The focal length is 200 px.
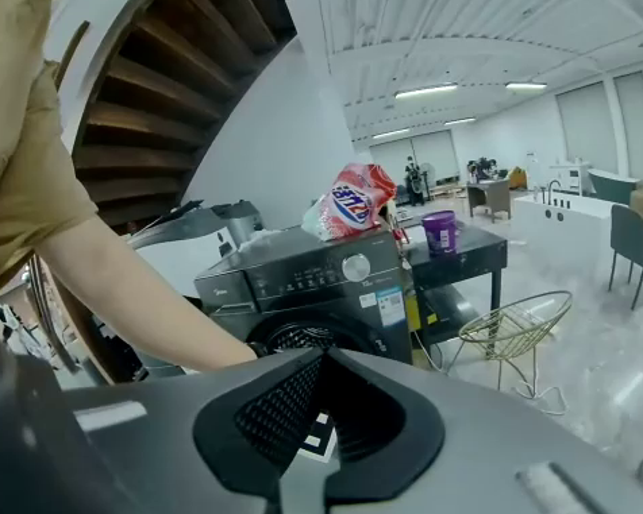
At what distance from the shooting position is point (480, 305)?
151.1 cm

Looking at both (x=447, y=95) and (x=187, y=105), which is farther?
(x=447, y=95)

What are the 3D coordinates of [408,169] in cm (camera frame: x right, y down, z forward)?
(231.3, -233.2, 489.6)

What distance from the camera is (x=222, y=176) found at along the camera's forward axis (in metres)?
1.784

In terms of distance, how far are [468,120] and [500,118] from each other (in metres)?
1.093

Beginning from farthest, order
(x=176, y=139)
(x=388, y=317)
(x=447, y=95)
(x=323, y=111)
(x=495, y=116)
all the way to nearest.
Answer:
(x=495, y=116) > (x=447, y=95) > (x=323, y=111) > (x=176, y=139) > (x=388, y=317)

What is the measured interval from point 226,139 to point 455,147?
5589 millimetres

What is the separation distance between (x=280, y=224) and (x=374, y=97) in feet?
11.133

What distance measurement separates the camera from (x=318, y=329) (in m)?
0.548

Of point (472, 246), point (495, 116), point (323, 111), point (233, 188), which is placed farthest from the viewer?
point (495, 116)

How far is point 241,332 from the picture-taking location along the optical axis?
0.596 m

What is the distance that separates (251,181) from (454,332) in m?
1.960

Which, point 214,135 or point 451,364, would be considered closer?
point 451,364

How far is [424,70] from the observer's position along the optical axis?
233.2 centimetres

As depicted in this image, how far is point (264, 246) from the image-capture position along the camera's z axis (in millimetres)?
722

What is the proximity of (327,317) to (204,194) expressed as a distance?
196.2 cm

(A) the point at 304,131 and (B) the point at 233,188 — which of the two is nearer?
(A) the point at 304,131

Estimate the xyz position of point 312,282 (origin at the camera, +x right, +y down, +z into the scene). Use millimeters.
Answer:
(-22, 63, 498)

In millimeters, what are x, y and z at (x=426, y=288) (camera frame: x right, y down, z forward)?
(499, 152, 906)

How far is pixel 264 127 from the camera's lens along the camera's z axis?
5.281ft

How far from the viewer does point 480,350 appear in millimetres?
1131

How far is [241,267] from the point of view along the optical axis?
51.9 centimetres

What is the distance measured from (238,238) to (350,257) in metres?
1.183
